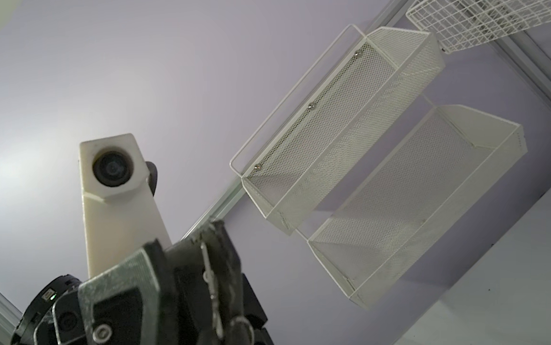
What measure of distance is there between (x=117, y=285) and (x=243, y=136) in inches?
20.26

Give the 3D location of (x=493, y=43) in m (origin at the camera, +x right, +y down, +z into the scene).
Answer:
(0.382, -0.220, 0.648)

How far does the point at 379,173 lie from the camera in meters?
0.62

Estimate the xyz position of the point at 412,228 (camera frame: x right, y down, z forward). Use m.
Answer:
(0.238, 0.093, 0.634)

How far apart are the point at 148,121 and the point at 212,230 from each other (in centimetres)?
54.8

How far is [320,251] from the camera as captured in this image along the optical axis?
630 millimetres

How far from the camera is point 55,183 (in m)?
0.58

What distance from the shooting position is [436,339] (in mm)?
595

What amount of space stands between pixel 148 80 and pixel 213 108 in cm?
13.4

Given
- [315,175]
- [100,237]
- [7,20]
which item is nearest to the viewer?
[100,237]

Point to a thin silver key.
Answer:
(210, 279)

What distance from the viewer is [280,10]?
585 millimetres

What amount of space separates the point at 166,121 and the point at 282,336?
46.1cm

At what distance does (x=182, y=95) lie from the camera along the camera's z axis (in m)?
0.58

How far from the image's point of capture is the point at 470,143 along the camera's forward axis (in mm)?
625

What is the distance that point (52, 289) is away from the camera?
0.20m

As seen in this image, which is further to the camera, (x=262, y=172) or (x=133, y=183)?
(x=262, y=172)

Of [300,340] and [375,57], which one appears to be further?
[300,340]
